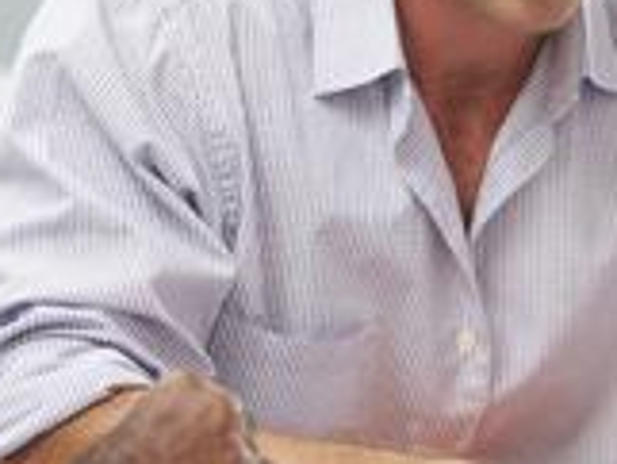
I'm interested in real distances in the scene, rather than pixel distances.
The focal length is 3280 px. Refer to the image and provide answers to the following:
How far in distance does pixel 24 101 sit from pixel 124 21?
0.08 metres

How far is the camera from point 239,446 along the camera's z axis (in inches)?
66.0

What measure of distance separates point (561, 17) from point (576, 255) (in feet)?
0.59

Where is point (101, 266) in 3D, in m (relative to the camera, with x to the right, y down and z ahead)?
(-0.12, 0.02, 2.01)

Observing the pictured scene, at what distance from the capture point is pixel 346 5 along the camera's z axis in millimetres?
2134

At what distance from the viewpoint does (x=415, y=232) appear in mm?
2116

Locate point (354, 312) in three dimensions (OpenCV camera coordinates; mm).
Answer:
(30, 52, 2128)

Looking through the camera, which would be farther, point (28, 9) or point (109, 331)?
point (28, 9)

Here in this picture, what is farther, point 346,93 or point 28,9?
point 28,9

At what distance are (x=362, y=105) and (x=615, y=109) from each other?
180 millimetres

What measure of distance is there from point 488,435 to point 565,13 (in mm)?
306

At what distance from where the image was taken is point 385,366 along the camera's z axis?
2.15 meters

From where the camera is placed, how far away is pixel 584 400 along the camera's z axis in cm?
221

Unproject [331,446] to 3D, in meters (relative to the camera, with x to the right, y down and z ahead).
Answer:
(0.01, 0.13, 1.96)

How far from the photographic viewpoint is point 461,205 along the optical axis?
2.15 metres

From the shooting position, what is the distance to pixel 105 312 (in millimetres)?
2009

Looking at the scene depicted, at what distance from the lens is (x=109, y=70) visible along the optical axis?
6.86 feet

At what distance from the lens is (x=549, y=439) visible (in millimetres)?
2215

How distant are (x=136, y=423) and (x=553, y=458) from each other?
2.02ft

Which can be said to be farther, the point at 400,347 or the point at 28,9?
the point at 28,9

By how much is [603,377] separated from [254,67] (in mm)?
323
